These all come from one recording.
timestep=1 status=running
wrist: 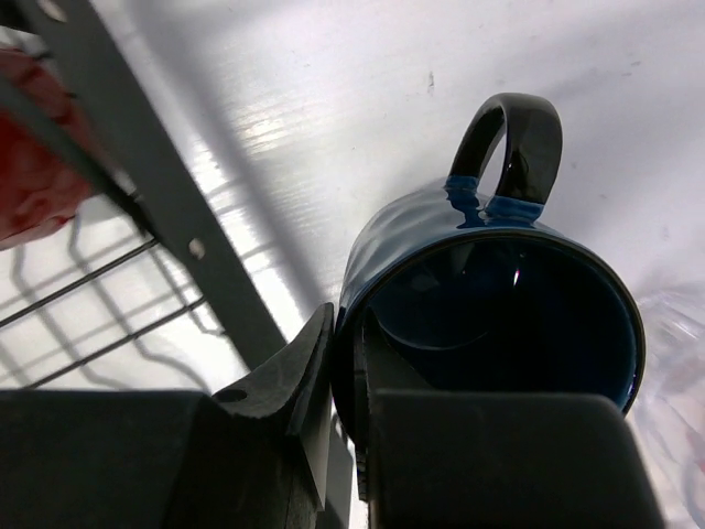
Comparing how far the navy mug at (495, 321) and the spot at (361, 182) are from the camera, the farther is the spot at (361, 182).
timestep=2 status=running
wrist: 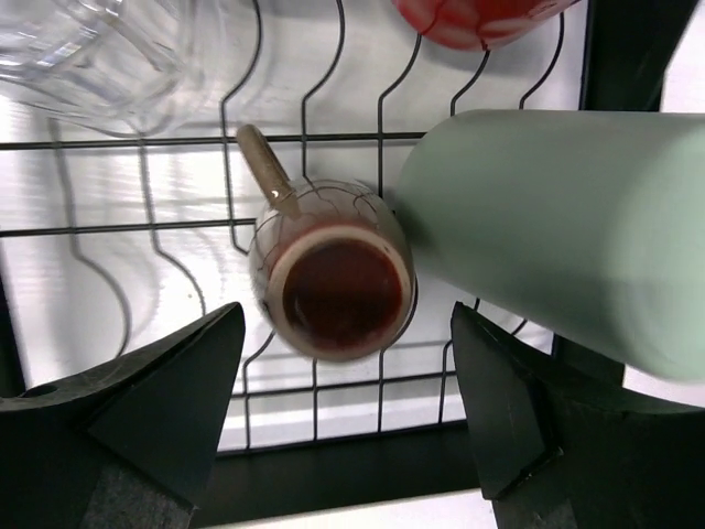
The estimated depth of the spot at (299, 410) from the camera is 0.242 meters.
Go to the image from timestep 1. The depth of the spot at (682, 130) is 0.202 meters.
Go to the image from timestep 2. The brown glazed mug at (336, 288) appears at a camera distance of 0.126 meters.
